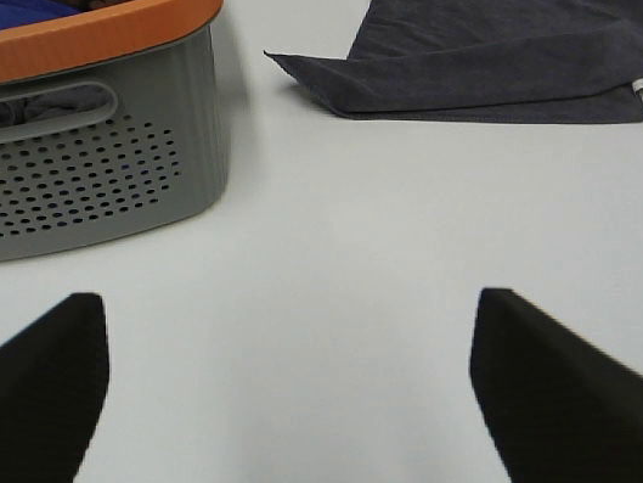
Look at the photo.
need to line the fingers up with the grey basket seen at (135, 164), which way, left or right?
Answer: left
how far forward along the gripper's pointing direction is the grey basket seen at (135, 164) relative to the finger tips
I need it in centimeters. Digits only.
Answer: 26.4
